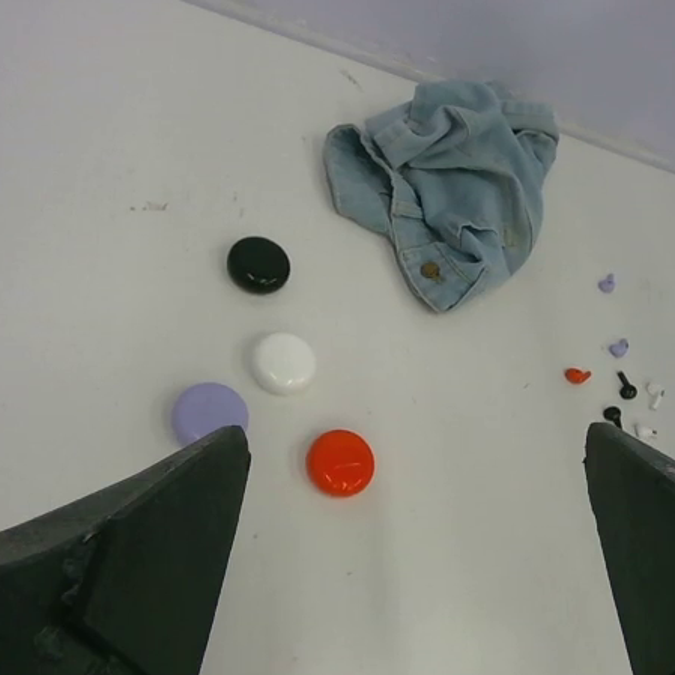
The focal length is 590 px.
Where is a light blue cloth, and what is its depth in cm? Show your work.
Position in the image: (445, 172)
Edge pixels: (413, 100), (505, 280)
Size in the image = sqrt((505 - 413)**2 + (280 - 100)**2) = 202 px
Real size ~ 19.3 cm
Distance = focal length * real size / size in the image = 590 * 19.3 / 202 = 56.4 cm
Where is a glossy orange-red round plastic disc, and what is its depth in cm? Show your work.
Position in the image: (342, 457)
Edge pixels: (307, 463), (373, 463)
Size in the image = 373 - 307 = 66 px
Real size ~ 4.7 cm
Distance = focal length * real size / size in the image = 590 * 4.7 / 66 = 42.0 cm
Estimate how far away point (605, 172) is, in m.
0.800
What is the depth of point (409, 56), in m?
0.676
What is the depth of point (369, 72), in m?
0.660
